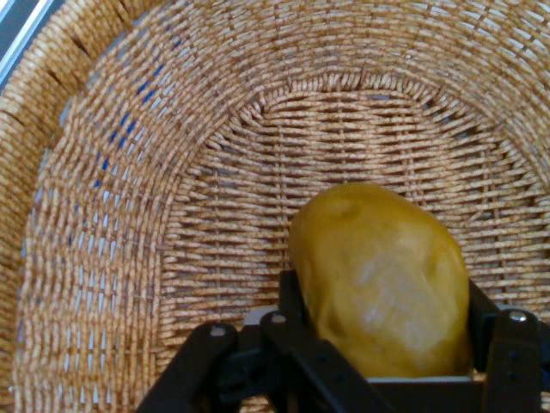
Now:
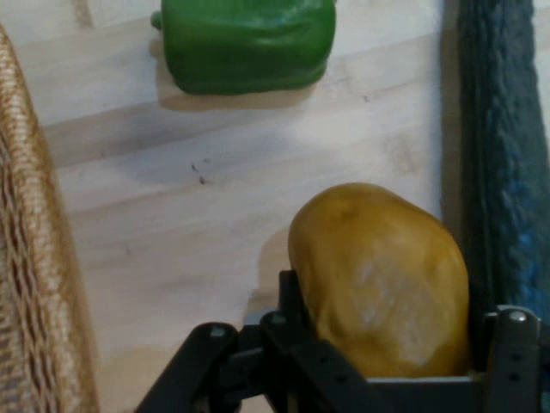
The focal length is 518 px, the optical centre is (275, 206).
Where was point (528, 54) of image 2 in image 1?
out of view
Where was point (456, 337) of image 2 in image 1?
moved
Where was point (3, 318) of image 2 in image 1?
out of view
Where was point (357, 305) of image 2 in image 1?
moved
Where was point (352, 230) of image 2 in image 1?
moved
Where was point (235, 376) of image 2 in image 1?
moved
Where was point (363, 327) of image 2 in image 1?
moved
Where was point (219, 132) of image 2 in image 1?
out of view
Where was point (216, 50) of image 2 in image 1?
out of view
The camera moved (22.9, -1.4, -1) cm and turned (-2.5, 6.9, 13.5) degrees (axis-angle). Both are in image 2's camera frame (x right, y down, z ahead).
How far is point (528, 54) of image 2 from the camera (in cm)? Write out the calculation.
In image 1: out of view, so can't triangulate
Depth by eye ≈ 24.9 cm
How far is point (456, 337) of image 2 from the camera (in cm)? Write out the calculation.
In image 1: it moved, so can't triangulate
Depth by eye ≈ 14.3 cm
